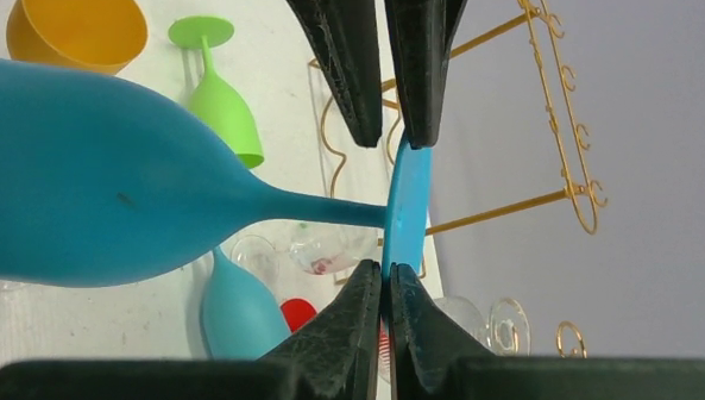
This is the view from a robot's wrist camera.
point [65, 383] distance to camera:
1.3 inches
camera depth of point [617, 305]:
27.2 inches
viewer distance to point [33, 163]:
6.3 inches
point [491, 261] depth value:
33.3 inches
